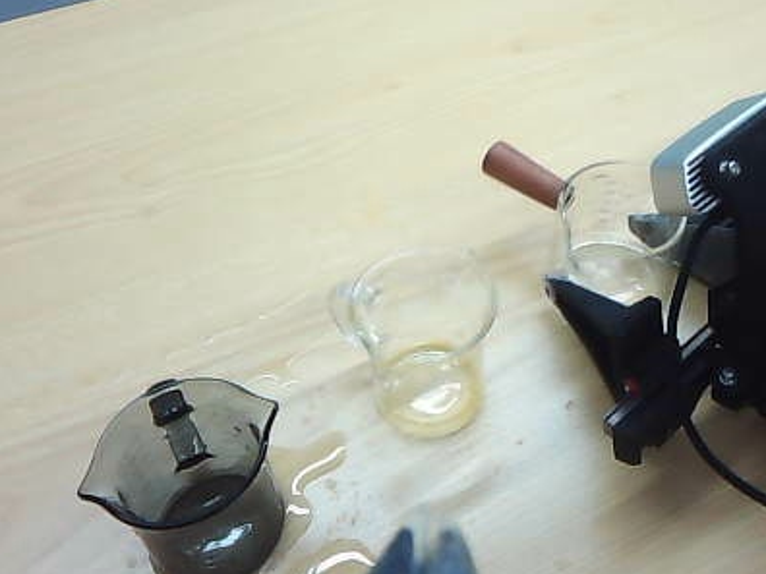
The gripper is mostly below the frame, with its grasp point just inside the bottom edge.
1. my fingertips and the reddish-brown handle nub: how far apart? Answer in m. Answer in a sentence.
The reddish-brown handle nub lies roughly 0.345 m from the fingertips.
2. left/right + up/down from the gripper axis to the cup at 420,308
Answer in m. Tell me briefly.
Shift 0.036 m left and 0.170 m down.
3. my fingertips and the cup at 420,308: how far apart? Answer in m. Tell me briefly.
The cup at 420,308 lies roughly 0.338 m from the fingertips.
